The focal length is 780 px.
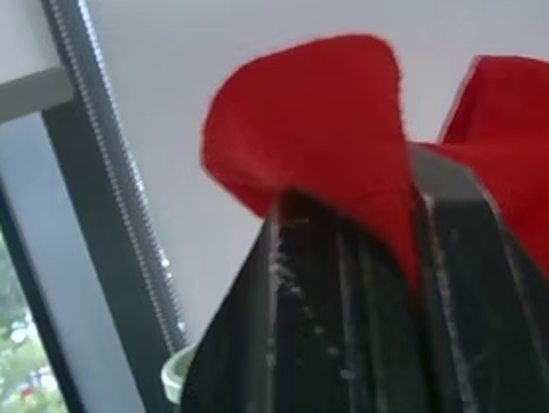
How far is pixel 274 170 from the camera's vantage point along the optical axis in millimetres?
77

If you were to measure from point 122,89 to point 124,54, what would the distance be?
0.03m

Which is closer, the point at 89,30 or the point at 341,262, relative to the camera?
the point at 341,262

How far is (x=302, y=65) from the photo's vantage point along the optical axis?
0.288ft

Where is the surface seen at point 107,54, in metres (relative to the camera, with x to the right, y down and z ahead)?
(-0.146, -0.134, 0.674)

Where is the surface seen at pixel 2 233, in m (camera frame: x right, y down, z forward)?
(-0.286, 0.027, 0.826)

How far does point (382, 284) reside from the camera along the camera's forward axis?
69mm

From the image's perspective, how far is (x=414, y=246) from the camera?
0.07m

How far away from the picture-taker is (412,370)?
65mm

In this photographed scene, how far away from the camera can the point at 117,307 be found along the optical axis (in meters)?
0.69

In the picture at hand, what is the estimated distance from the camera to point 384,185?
0.242 ft

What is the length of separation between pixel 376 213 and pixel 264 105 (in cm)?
1.9

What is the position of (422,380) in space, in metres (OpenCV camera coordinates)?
(0.012, 0.014, 0.064)

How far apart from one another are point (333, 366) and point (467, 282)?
0.01 m

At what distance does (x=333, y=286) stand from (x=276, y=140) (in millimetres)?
18

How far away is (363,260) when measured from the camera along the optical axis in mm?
71

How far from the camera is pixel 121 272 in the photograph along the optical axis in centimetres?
69.1

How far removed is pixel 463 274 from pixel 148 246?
63.6 cm

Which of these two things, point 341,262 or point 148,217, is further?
point 148,217
